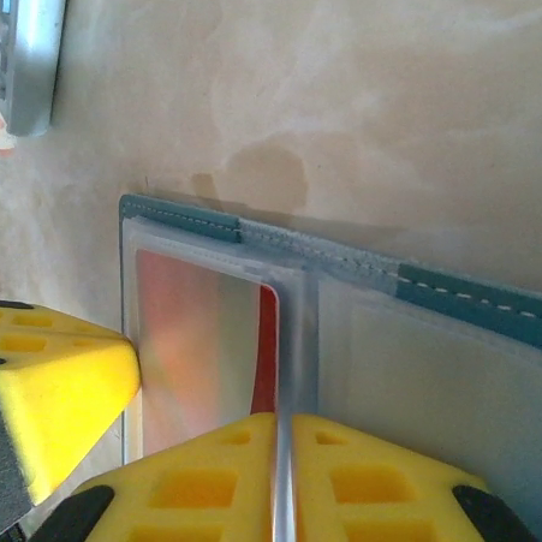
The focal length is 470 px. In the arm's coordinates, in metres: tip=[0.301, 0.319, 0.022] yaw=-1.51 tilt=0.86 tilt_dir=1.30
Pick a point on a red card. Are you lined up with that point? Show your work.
Red card: at (198, 326)
Spot straight below the gripper: (319, 419)
Offset right in the picture ≈ -0.042 m
Offset up in the picture ≈ 0.010 m
Picture right, in the arm's axes = (cos(yaw), sin(yaw)) = (cos(-1.51), sin(-1.51)) = (0.061, -0.998)
Picture up, in the arm's axes = (-sin(yaw), cos(yaw)) = (0.998, 0.061)
Move = offset right × picture right + offset up × picture up = -0.042 × (0.061, -0.998) + 0.010 × (0.998, 0.061) = (0.007, 0.043) m
Target = tip + move = (0.301, 0.319) + (0.007, 0.043) = (0.308, 0.362) m
Length of the move = √(0.007² + 0.043²) = 0.044 m
Lined up (within 0.02 m)? 0.044 ≥ 0.02, so no
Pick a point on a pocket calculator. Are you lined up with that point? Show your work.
Pocket calculator: at (0, 39)
Spot straight below the gripper: (319, 419)
Offset right in the picture ≈ -0.129 m
Offset up in the picture ≈ 0.095 m
Picture right, in the arm's axes = (cos(yaw), sin(yaw)) = (cos(-1.51), sin(-1.51)) = (0.061, -0.998)
Picture up, in the arm's axes = (-sin(yaw), cos(yaw)) = (0.998, 0.061)
Move = offset right × picture right + offset up × picture up = -0.129 × (0.061, -0.998) + 0.095 × (0.998, 0.061) = (0.087, 0.135) m
Target = tip + move = (0.301, 0.319) + (0.087, 0.135) = (0.388, 0.454) m
Length of the move = √(0.087² + 0.135²) = 0.161 m
Lined up (within 0.02 m)? 0.161 ≥ 0.02, so no
